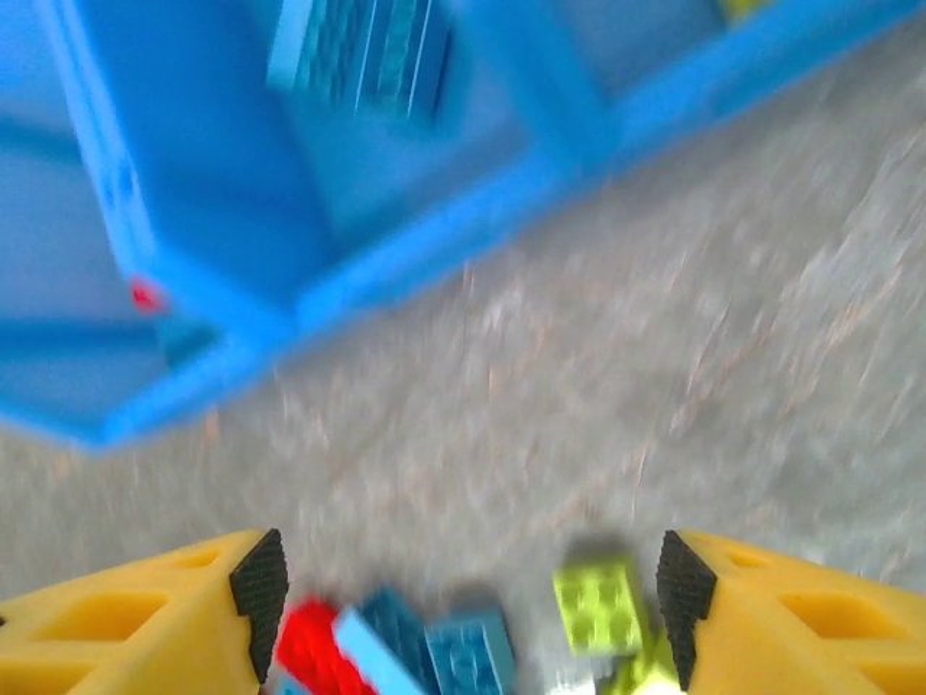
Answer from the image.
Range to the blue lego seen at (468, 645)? Around 25.8 cm.
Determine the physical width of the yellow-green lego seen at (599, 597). I'd estimate 3.3 cm.
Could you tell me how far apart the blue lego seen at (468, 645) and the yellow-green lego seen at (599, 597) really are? Best guess: 6.9 cm.
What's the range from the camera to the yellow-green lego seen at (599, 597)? Depth: 23.2 cm.
